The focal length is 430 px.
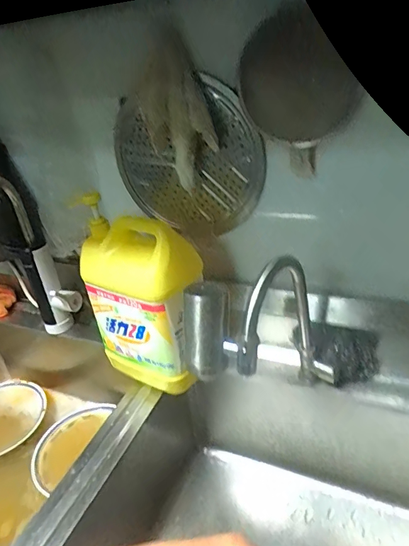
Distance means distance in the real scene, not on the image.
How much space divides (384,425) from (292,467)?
0.21 meters

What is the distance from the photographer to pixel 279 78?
0.59 m

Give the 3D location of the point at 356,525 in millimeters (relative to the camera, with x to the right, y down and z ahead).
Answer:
(265, 439, 748)

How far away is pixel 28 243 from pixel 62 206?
0.425 feet

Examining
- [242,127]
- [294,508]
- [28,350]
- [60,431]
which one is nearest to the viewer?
[242,127]

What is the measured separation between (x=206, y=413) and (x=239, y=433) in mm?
76

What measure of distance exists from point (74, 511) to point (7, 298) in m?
0.59

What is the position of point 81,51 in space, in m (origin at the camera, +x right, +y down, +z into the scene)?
(-0.182, -0.327, 0.634)

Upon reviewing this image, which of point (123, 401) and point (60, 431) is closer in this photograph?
point (123, 401)

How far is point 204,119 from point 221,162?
74 mm

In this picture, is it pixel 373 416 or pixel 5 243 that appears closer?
pixel 373 416

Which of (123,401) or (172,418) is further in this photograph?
(172,418)

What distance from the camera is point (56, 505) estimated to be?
580mm

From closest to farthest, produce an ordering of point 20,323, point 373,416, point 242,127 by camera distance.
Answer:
point 242,127 → point 373,416 → point 20,323

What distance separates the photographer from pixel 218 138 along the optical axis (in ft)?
2.15

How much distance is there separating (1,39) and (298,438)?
0.74 m

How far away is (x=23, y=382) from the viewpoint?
1050mm

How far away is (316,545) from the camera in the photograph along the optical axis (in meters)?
0.74

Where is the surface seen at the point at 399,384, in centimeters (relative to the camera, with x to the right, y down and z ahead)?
(31.1, 17.8, 68.3)

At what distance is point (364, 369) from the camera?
0.68 metres

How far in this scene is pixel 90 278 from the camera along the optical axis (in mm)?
687

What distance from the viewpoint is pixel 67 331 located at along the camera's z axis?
3.084 ft

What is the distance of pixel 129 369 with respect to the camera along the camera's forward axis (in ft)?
2.53
